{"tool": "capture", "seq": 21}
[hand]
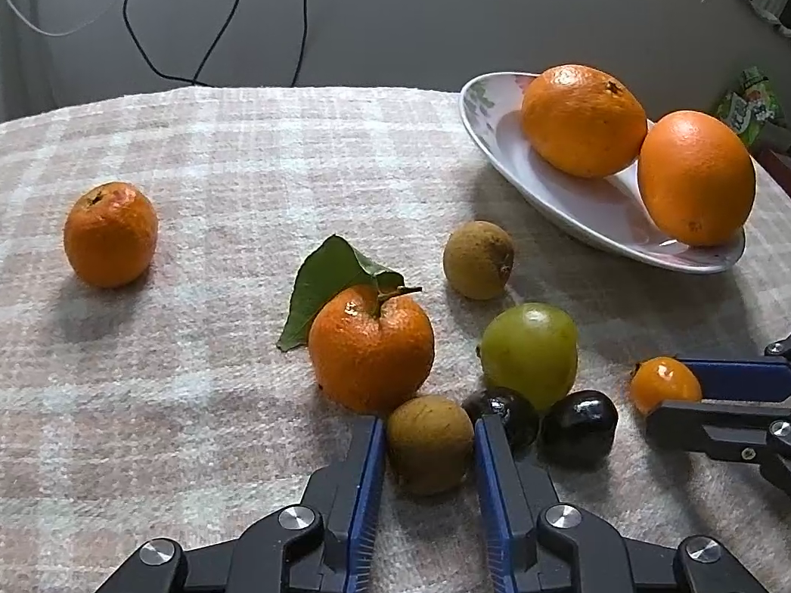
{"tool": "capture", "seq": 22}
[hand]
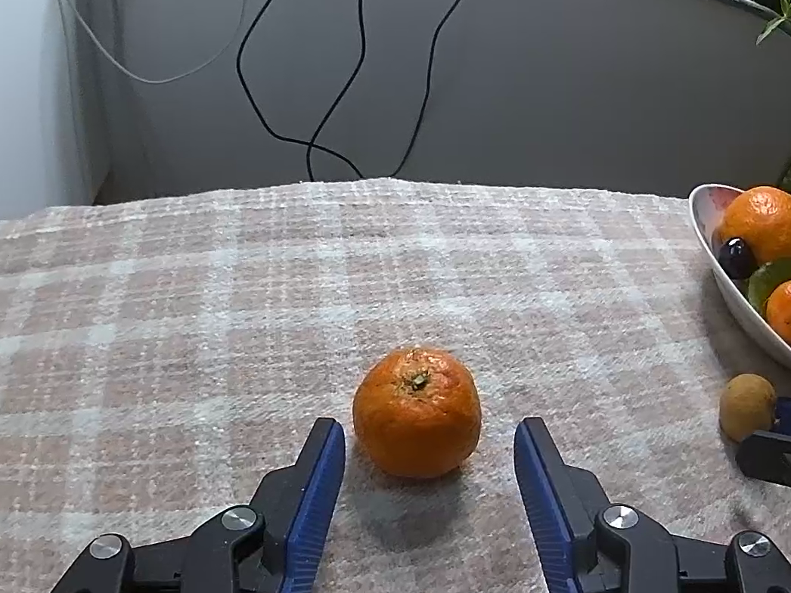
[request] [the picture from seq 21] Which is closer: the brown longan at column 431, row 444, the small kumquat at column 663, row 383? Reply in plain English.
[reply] Weighing the brown longan at column 431, row 444 against the small kumquat at column 663, row 383 for camera distance, the nearer is the brown longan.
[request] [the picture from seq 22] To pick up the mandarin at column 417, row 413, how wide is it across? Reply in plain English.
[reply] The mandarin at column 417, row 413 has a width of 3.7cm.
